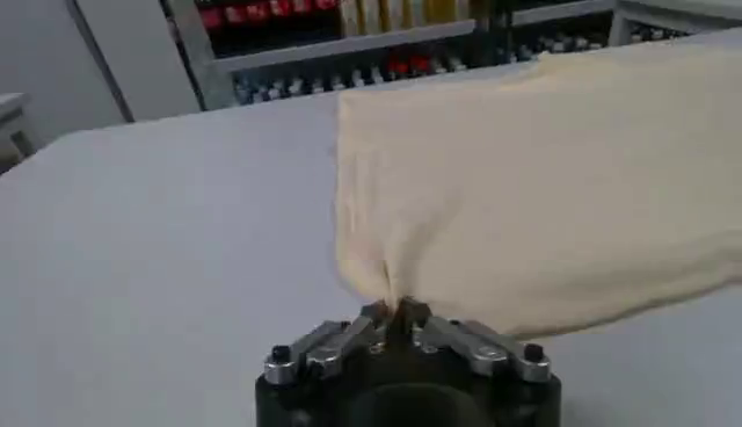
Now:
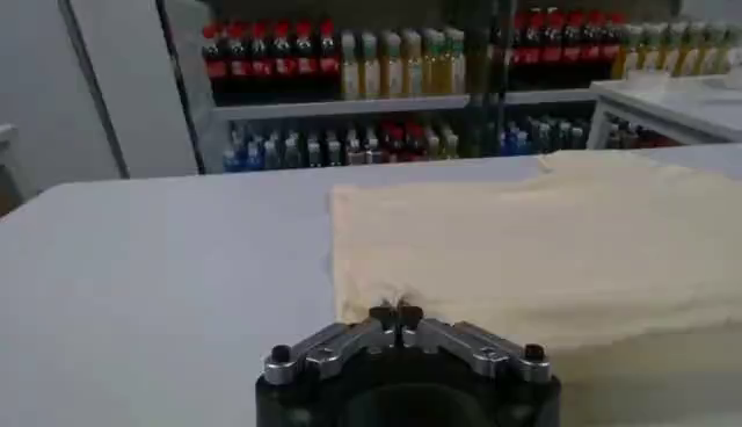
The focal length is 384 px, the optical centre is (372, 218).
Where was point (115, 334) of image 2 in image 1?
[127, 245]
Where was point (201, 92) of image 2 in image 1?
[199, 45]
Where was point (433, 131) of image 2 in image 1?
[439, 63]
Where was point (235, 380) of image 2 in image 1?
[237, 270]
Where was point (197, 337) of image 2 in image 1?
[201, 241]
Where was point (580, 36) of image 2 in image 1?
out of view
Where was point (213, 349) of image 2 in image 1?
[216, 249]
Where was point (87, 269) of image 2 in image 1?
[99, 199]
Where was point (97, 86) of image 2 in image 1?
[100, 53]
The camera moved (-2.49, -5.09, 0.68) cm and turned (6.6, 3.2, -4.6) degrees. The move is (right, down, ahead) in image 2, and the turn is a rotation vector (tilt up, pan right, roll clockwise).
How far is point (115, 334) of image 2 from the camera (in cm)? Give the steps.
Match in image 1: (127, 245)
Lens distortion: small
With the camera's turn undone = (127, 245) rotated by (-6.6, -3.2, 4.6) degrees = (89, 270)
Disparity in y = 270 - 334 = -64 px
Pixels from centre = 270 - 218 = 52 px
Depth = (focal length * move down - pixels from centre * move ahead) / disparity = (384 * (-5.09) - 52 * 0.68) / (-64) = (-1954.56 - 35.36) / (-64) = -1989.92 / (-64) = 31.1 cm
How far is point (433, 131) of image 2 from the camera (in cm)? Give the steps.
Match in image 1: (439, 63)
Lens distortion: small
With the camera's turn undone = (439, 63) rotated by (-6.6, -3.2, 4.6) degrees = (425, 118)
Disparity in y = 118 - 131 = -13 px
Pixels from centre = 118 - 218 = -100 px
Depth = (focal length * move down - pixels from centre * move ahead) / disparity = (384 * (-5.09) - (-100) * 0.68) / (-13) = (-1954.56 - (-68)) / (-13) = -1886.56 / (-13) = 145.1 cm
